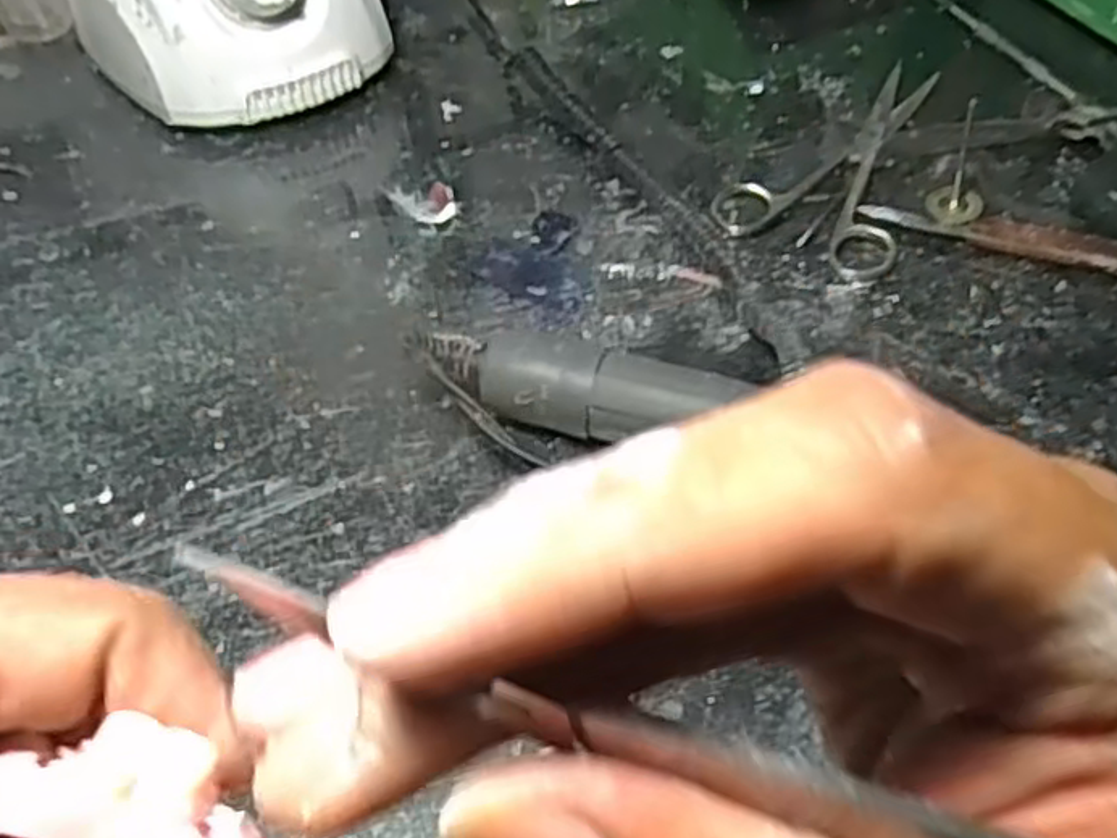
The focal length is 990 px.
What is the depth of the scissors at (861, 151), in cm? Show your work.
Edges: (900, 62), (839, 278)
Physical size across the line of sight ~ 9.1 cm
Size in the image = sqrt((900 - 839)**2 + (278 - 62)**2) = 224 px
Distance = focal length * physical size / size in the image = 990 * 9.1 / 224 = 40.2 cm
